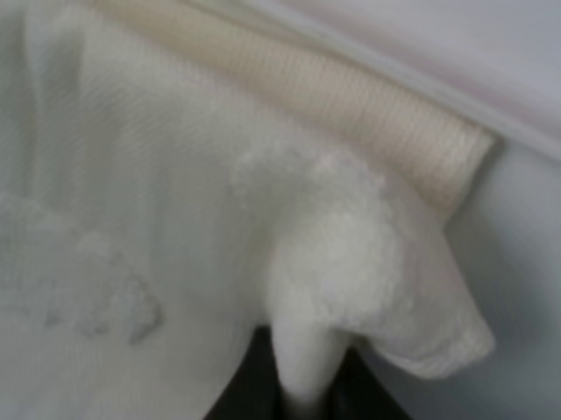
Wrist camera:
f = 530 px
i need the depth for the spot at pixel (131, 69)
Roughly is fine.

About 9 cm

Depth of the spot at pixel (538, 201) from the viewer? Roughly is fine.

About 9 cm

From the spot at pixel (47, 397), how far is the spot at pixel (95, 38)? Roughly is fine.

About 8 cm

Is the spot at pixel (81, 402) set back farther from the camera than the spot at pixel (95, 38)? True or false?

True

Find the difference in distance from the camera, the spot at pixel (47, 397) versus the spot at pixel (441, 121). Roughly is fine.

About 3 cm

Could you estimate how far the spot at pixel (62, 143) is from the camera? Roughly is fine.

About 10 cm

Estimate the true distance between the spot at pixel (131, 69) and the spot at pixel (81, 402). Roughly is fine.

About 7 cm

